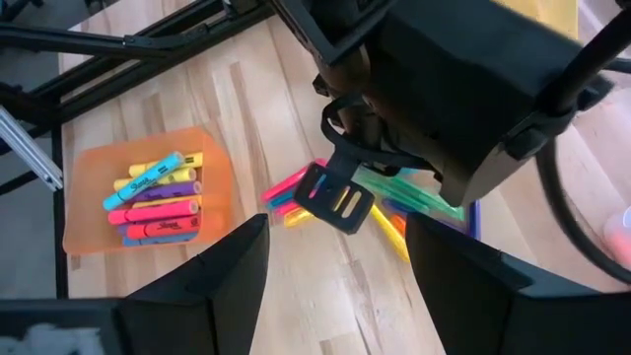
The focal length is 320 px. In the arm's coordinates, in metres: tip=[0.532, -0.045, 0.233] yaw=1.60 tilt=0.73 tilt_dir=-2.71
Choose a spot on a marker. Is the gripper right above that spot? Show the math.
Marker: pixel (168, 166)
Going straight down, the gripper lands at: (401, 260)
Error right in the picture ≈ -0.259 m
Error up in the picture ≈ 0.111 m
Picture right, in the arm's axes = (cos(yaw), sin(yaw)) = (cos(1.60), sin(1.60)) = (-0.029, 1.000)
Picture up, in the arm's axes = (-sin(yaw), cos(yaw)) = (-1.000, -0.029)
Move = error right * picture right + error up * picture up = -0.259 * (-0.029, 1.000) + 0.111 * (-1.000, -0.029) = (-0.103, -0.262) m
New position = tip + move = (0.532, -0.045) + (-0.103, -0.262) = (0.429, -0.307) m
Distance to move = sqrt((-0.103)^2 + (-0.262)^2) = 0.282 m
Lined up (within 0.02 m)? 0.282 >= 0.02, so no
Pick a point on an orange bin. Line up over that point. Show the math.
Orange bin: pixel (102, 164)
Going straight down, the gripper lands at: (401, 260)
Error right in the picture ≈ -0.363 m
Error up in the picture ≈ 0.122 m
Picture right, in the arm's axes = (cos(yaw), sin(yaw)) = (cos(1.60), sin(1.60)) = (-0.029, 1.000)
Picture up, in the arm's axes = (-sin(yaw), cos(yaw)) = (-1.000, -0.029)
Move = error right * picture right + error up * picture up = -0.363 * (-0.029, 1.000) + 0.122 * (-1.000, -0.029) = (-0.111, -0.367) m
New position = tip + move = (0.532, -0.045) + (-0.111, -0.367) = (0.421, -0.412) m
Distance to move = sqrt((-0.111)^2 + (-0.367)^2) = 0.383 m
Already lined up (within 0.02 m)? 0.383 >= 0.02, so no
